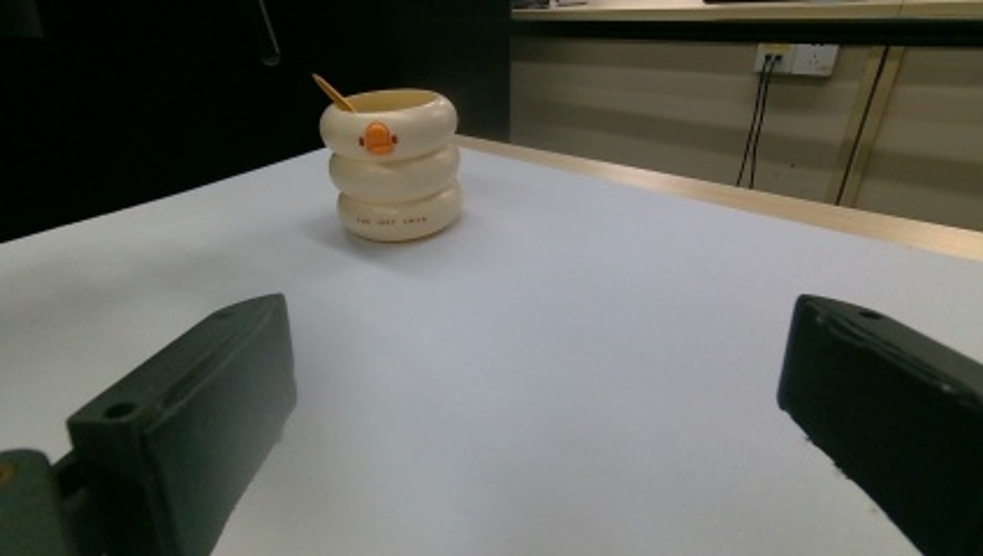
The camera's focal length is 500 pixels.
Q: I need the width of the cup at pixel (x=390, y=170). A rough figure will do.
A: 10 cm
